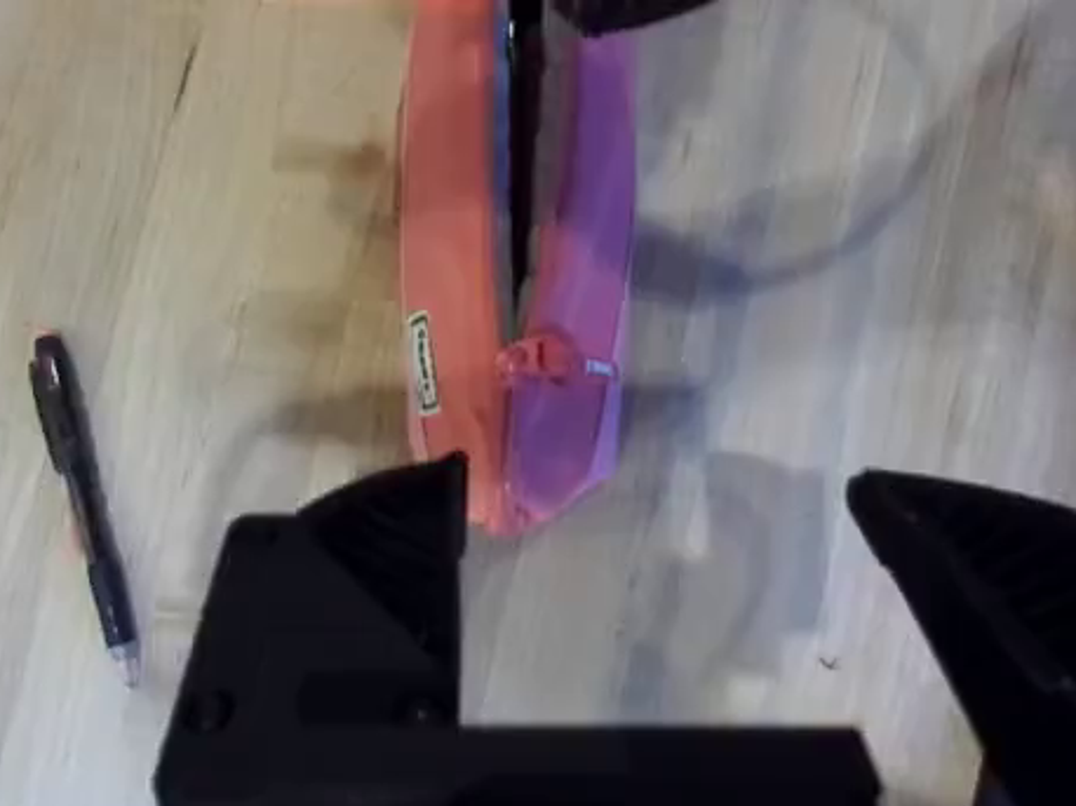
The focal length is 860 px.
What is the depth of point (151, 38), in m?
0.361
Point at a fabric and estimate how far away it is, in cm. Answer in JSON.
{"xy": [557, 259], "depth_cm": 26.6}
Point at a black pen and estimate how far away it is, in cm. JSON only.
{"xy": [81, 506], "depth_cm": 34.1}
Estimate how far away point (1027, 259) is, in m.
0.349
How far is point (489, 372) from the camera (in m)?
0.259
